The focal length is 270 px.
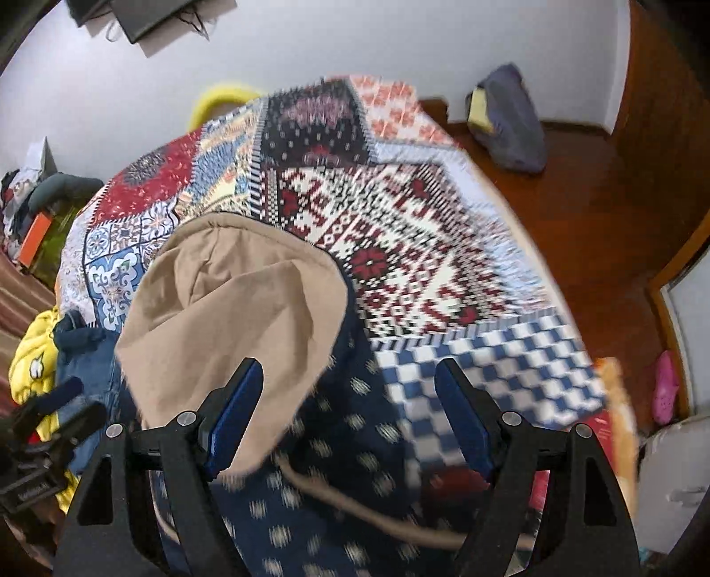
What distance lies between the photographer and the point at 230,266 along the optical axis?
0.235 meters

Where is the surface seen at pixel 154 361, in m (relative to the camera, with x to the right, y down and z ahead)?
(-0.120, 0.043, 0.137)

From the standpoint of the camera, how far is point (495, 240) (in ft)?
0.820

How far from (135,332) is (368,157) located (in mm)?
310

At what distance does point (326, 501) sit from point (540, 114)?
168.2 centimetres

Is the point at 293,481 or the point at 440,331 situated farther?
the point at 440,331

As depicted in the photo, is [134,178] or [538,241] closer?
[134,178]

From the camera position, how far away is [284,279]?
0.649 ft

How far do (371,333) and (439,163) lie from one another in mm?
244

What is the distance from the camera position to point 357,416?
0.153 m

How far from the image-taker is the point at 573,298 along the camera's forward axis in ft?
2.083

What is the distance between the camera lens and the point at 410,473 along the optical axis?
129 mm

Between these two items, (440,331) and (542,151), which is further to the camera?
(542,151)

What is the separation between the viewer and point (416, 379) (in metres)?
0.181

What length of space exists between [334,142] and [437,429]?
0.325m

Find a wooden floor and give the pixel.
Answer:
[599, 213]

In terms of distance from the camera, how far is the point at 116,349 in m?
0.153

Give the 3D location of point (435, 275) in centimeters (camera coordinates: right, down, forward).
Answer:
(8.0, -1.6, 23.7)
